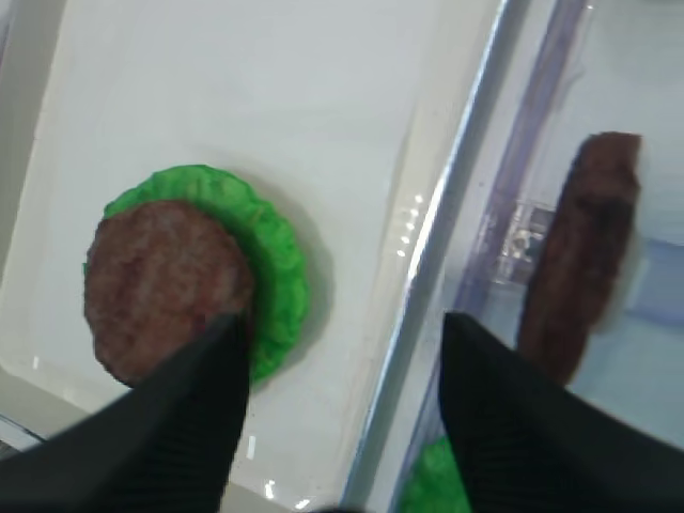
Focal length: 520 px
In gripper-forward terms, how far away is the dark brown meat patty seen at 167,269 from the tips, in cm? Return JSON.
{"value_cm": 10.3}

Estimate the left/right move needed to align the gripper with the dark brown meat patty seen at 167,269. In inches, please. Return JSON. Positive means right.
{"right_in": -3.0}

